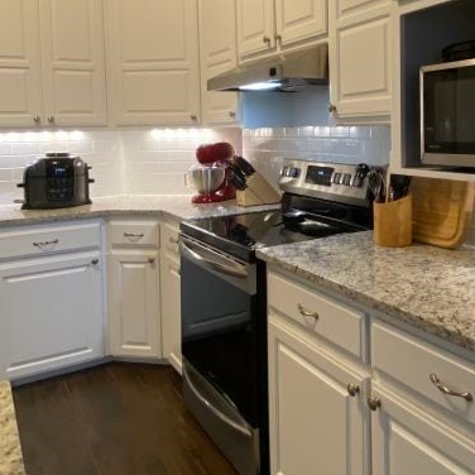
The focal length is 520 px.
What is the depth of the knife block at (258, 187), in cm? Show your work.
Edge pixels: (236, 193), (280, 193)
True size: about 25.1 cm
Size in the image = 280 - 236 = 44 px
Depth = focal length * true size / size in the image = 520 * 25.1 / 44 = 296.6 cm
